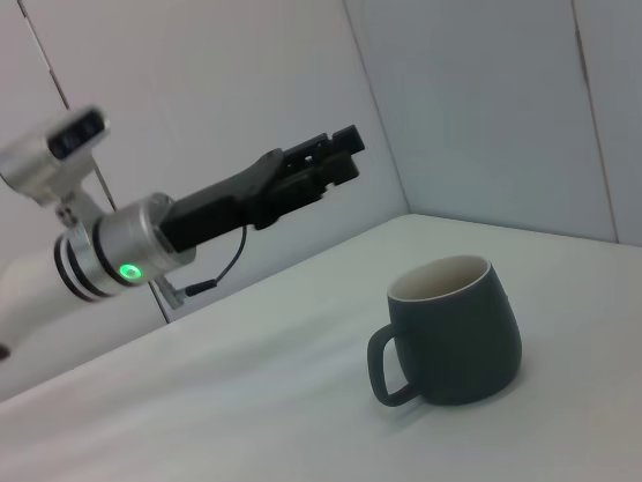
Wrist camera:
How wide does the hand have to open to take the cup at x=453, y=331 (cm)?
10.9 centimetres.

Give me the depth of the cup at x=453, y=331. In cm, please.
48.2 centimetres.

